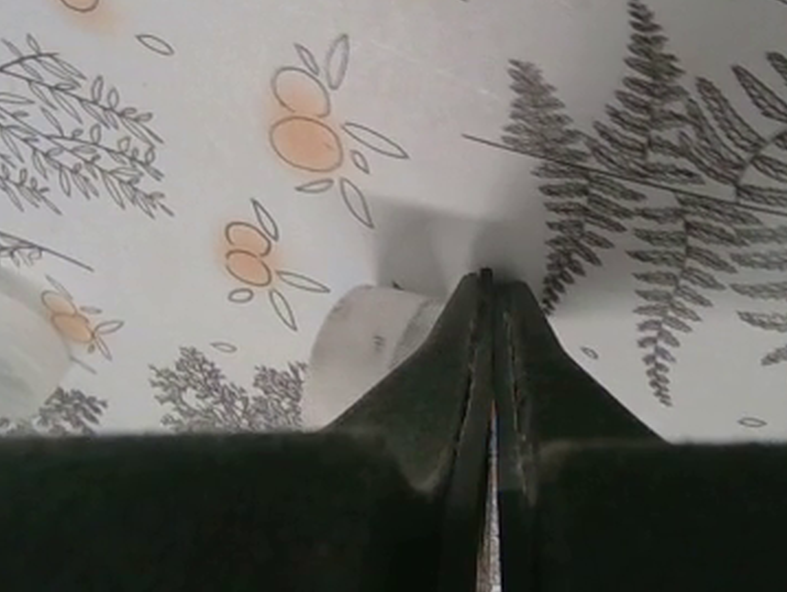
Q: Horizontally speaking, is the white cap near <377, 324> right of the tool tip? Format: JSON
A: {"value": false}
